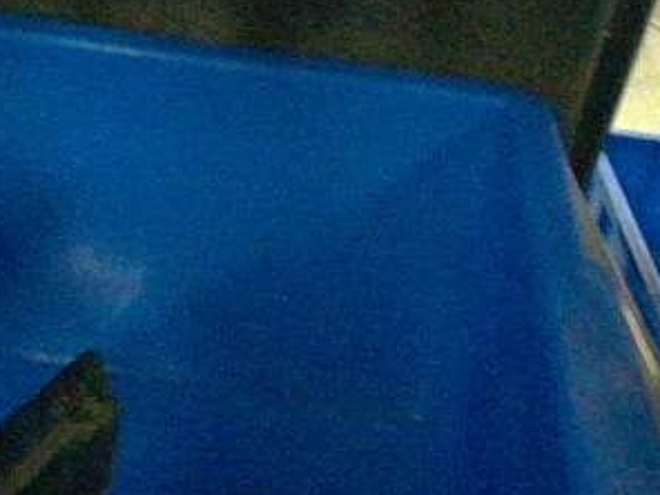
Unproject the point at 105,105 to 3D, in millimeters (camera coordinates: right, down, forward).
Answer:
(-83, -53, 331)

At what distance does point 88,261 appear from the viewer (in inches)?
14.80

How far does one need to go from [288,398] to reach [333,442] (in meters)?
0.030

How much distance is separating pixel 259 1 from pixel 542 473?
0.196 metres

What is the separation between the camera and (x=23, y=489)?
0.255 ft

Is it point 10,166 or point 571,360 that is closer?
point 571,360

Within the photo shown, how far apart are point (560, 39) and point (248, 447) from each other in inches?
8.17

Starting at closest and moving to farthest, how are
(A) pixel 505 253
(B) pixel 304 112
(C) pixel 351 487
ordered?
(A) pixel 505 253
(B) pixel 304 112
(C) pixel 351 487

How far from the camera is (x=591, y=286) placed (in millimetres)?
238

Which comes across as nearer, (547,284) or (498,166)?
(547,284)

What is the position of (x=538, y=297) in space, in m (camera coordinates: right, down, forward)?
(0.054, 0.013, 0.234)

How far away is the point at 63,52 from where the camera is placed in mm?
321

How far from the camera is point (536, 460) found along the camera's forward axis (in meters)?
0.212

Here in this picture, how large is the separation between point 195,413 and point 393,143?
0.501 ft

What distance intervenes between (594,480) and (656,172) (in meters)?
0.927

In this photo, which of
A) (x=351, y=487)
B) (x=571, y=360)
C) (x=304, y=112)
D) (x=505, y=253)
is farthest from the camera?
(x=351, y=487)

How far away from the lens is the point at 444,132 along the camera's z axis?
0.322 m

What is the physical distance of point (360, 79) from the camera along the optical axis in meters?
0.316

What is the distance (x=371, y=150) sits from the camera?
329mm

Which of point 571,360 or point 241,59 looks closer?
point 571,360

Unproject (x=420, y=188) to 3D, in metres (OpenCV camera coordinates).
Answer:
(0.033, -0.022, 0.335)

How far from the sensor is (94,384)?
0.307 ft
